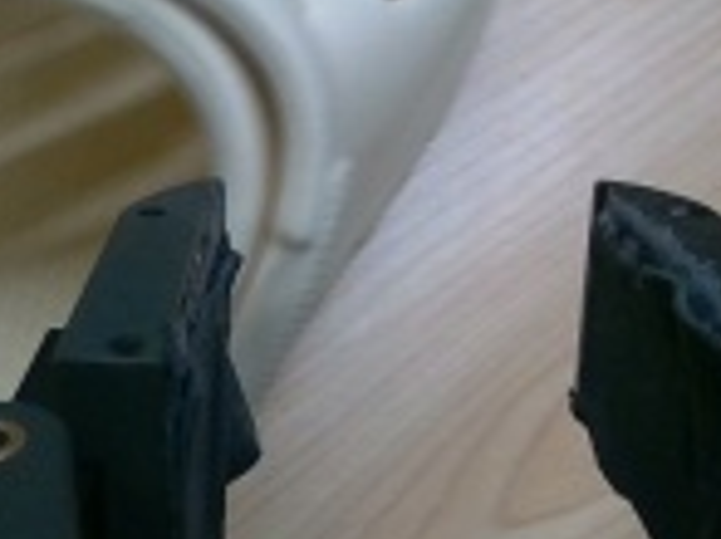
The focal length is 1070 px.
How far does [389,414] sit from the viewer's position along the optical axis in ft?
0.680

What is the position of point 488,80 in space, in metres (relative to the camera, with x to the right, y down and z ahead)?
(0.028, -0.042, 0.240)

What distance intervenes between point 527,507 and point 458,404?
23mm

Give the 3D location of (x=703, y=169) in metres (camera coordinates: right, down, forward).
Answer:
(0.077, -0.023, 0.244)

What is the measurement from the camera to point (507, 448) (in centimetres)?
21.0

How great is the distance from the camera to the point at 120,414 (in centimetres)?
7.4

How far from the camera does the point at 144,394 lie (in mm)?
74

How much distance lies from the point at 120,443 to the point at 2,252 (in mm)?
126

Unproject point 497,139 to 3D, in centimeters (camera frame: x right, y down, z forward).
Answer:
(3.0, -2.9, 23.5)

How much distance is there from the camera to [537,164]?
0.235 m

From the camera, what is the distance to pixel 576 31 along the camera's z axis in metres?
0.250

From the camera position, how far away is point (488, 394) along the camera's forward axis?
21.3 centimetres

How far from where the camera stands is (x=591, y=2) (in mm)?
255

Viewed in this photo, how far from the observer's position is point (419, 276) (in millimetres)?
219
